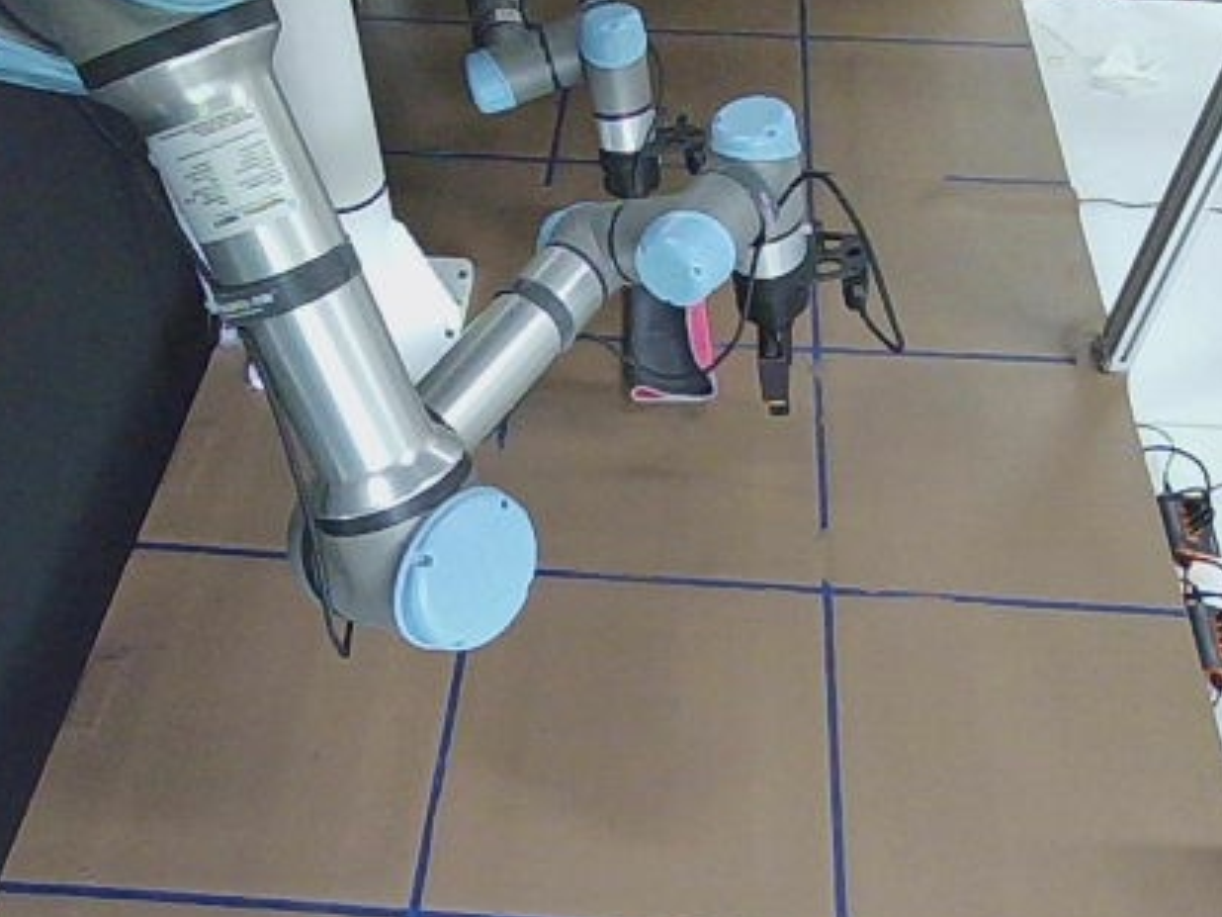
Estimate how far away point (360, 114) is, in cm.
119.7
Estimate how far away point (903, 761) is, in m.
1.117
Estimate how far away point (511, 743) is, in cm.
112.5
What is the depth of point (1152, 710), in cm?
115.0
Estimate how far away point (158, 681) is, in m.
1.168
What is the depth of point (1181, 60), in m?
2.086
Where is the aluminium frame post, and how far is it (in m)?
(1217, 176), 1.186 m
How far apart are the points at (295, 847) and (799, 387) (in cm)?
83.9
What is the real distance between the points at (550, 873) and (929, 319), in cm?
93.4
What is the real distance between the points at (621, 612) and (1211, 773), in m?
0.630
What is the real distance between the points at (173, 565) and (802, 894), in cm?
78.8
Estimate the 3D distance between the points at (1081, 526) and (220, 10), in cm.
106.6
